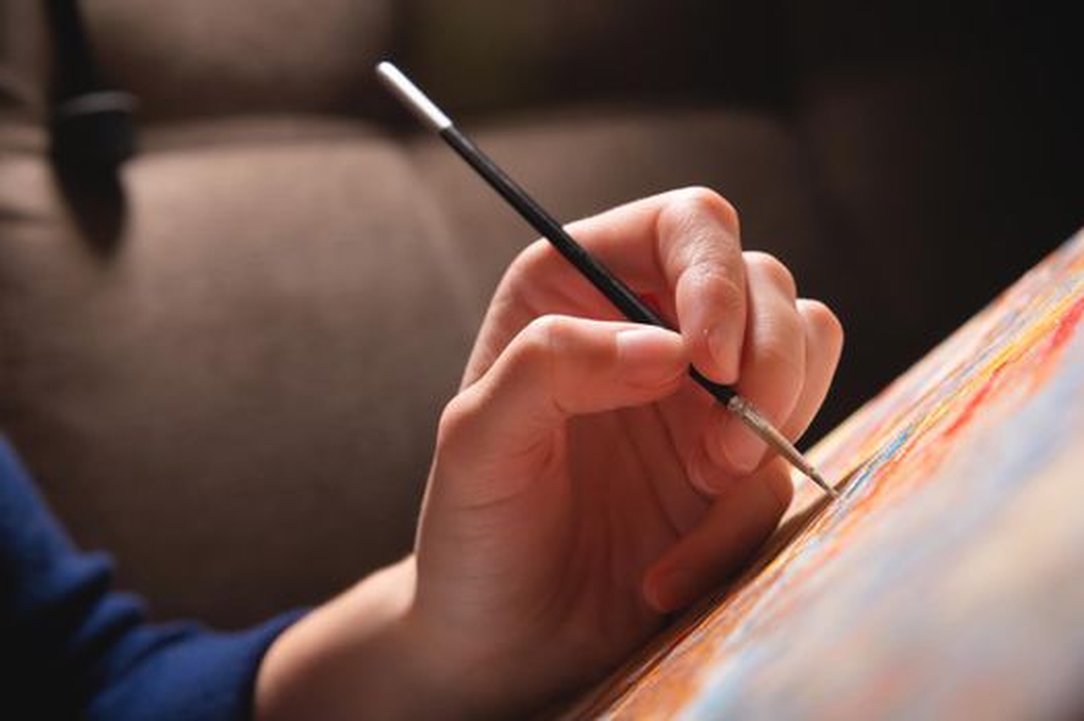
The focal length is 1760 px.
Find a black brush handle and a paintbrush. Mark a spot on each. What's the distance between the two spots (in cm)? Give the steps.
Black brush handle: at (569, 248), depth ≈ 42.0 cm
Paintbrush: at (584, 260), depth ≈ 42.0 cm
Difference in the image plane ≈ 0.5 cm
Depth difference = 42.0 − 42.0 = 0.0 cm
Straight-line distance = √(difference in the image plane² + depth difference²) = √(0.5² + 0.0²) = 0.5 cm
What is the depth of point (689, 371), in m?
0.406
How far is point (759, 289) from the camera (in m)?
0.422
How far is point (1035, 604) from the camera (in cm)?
24.8
